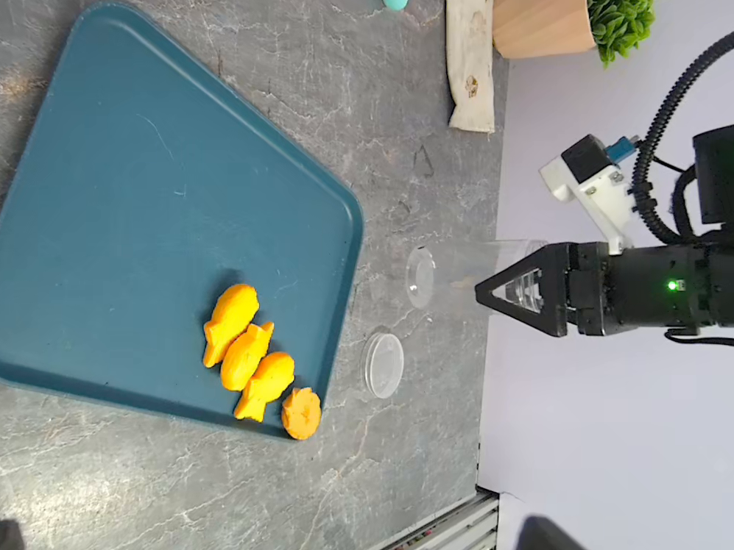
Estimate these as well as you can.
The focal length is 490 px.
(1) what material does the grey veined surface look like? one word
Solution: stone
(2) Work out how far the spot at pixel (470, 17) is from the spot at pixel (305, 89). (Unit: cm) Digits only.
Solution: 32.8
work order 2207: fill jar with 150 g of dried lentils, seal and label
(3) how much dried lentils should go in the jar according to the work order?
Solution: 150 g
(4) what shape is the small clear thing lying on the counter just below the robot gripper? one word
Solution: round
(5) The spot at pixel (86, 106) is how far from the camera, in cm? Digits only.
Solution: 26.2
(6) Guess how far the spot at pixel (470, 17) is from the lens. (Unit: cm) Digits only.
Solution: 65.8
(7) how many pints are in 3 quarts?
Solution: 6 pints
(8) Camera-wise, the spot at pixel (566, 2) or the spot at pixel (394, 162), which is closer?
Solution: spot at pixel (394, 162)
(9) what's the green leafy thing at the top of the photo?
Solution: a potted plant
